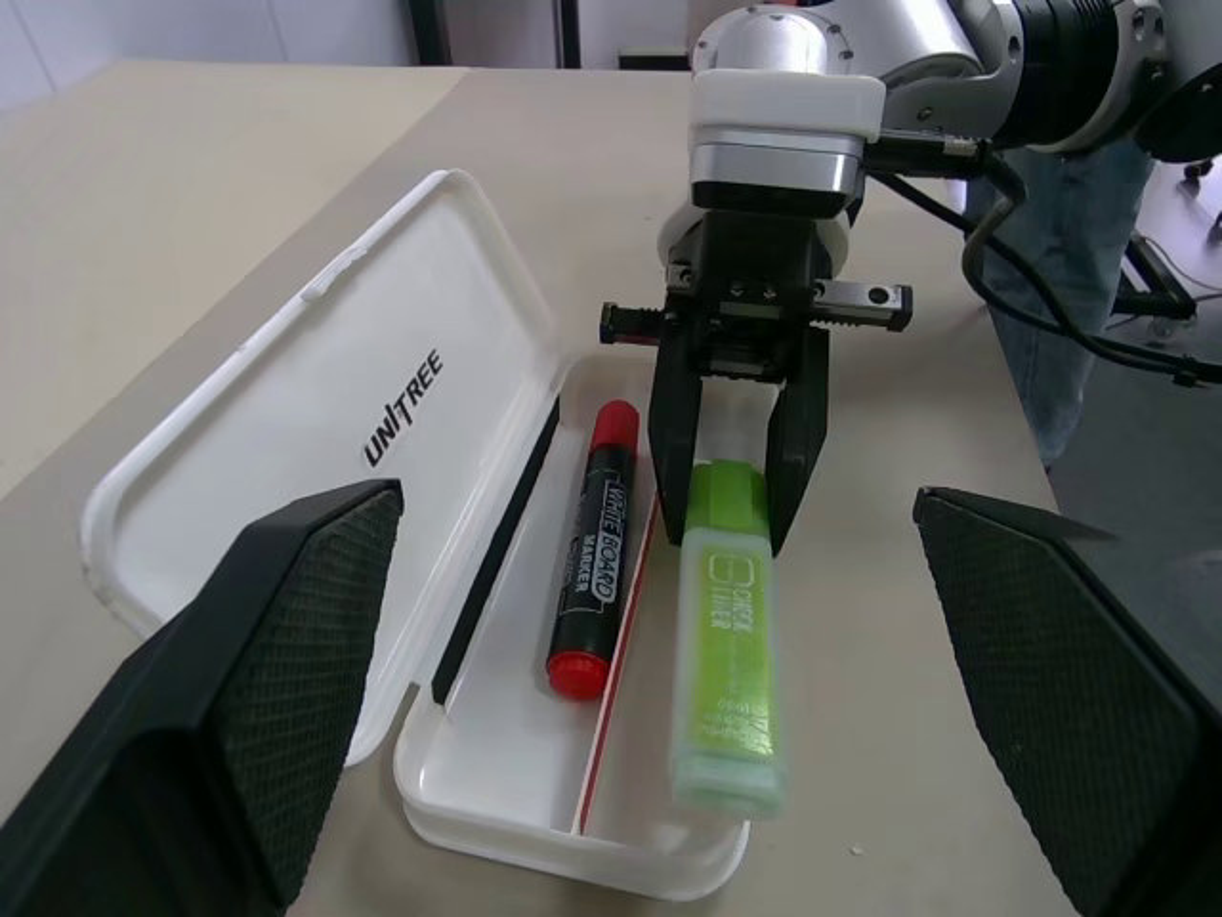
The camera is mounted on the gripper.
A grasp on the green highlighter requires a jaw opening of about 0.9in.
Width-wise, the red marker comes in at 0.7in.
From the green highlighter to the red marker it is 2.4in.
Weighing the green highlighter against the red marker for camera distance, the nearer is the green highlighter.
